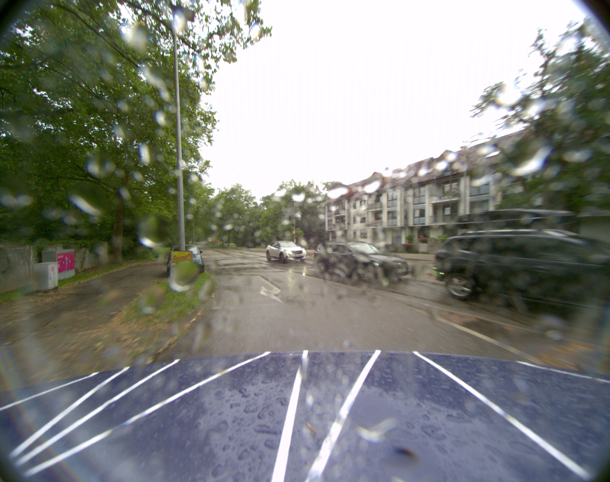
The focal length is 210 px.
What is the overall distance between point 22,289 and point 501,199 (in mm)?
34067

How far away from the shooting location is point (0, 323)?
4.77m

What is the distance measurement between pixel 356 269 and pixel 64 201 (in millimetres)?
29676

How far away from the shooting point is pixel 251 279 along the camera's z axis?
31.8 ft

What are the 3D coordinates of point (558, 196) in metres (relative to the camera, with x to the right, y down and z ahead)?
(15.28, -2.84, 12.96)

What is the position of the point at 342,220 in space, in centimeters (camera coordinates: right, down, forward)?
(724, -457, 4265)

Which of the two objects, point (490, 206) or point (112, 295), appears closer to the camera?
point (112, 295)

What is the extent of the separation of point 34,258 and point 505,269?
1838 centimetres

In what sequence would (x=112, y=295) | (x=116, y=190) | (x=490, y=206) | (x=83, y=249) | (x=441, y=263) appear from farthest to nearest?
(x=490, y=206) > (x=116, y=190) > (x=83, y=249) > (x=112, y=295) > (x=441, y=263)

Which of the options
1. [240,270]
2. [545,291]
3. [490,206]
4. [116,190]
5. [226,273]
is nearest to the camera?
[545,291]

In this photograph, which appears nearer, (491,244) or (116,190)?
(491,244)

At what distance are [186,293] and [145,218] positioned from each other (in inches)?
1014

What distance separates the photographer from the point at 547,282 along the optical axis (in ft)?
13.0

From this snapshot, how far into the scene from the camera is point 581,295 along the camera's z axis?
140 inches

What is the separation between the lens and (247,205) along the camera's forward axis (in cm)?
6471

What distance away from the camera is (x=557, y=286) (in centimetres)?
378

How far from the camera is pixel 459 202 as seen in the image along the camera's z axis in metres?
24.8

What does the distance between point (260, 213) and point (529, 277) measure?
58478 millimetres

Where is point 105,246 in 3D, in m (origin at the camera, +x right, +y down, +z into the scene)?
(-18.67, 0.25, 19.91)

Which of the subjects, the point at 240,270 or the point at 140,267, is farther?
the point at 140,267

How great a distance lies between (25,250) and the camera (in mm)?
9880

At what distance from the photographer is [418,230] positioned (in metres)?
29.5

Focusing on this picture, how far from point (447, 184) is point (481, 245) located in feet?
85.2
